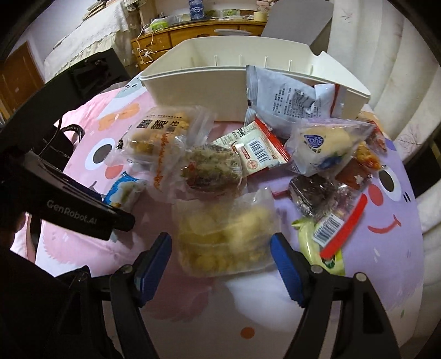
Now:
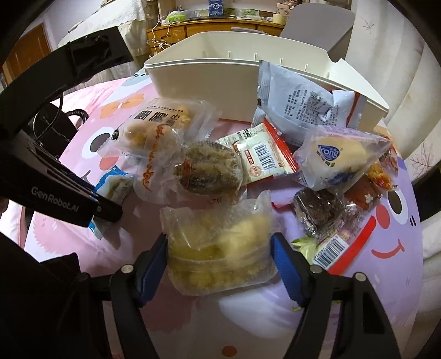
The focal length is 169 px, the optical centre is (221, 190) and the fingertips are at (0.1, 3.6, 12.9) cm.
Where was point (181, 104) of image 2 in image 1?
[179, 111]
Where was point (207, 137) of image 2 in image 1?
[206, 139]
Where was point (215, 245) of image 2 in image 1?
[221, 232]
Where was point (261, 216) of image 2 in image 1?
[261, 207]
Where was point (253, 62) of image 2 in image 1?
[240, 67]
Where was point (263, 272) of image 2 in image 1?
[264, 258]
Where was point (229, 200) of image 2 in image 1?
[232, 194]
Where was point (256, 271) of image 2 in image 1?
[258, 256]
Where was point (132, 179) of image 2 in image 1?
[144, 184]
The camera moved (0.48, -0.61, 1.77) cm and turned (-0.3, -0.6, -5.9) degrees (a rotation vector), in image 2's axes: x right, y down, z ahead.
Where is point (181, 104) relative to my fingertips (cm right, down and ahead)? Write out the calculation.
Match in image 1: (179, 111)
Lens distortion: too large to triangulate
Depth by eye ~ 17.4 cm
Right of the camera ~ -4.6 cm
Down from the camera ~ -9.9 cm
From the fingertips = (right, down, depth) - fingertips = (-4.6, -9.9, 17.4) - (0.1, 3.6, 12.9) = (-4.7, -13.5, 4.5) cm
Between the fingers? no
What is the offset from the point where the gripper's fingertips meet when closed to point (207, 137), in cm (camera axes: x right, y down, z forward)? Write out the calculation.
Match in image 1: (206, 139)
Lens distortion: small
Corrected for the turn = (206, 139) rotated by (0.3, 0.6, 5.9) degrees = (213, 137)
Parallax in x = 213 - 207 = 6 px, too small to triangulate
Depth by eye ~ 16.5 cm
Right of the camera = (x - centre x) * depth / focal length = (207 - 221) * 16.5 / 169 = -1.4 cm
Down from the camera = (y - centre y) * depth / focal length = (137 - 190) * 16.5 / 169 = -5.2 cm
From the fingertips = (right, down, depth) - fingertips = (-1.4, -5.2, 16.5) - (0.1, 3.6, 12.9) = (-1.5, -8.8, 3.6) cm
Between the fingers? no
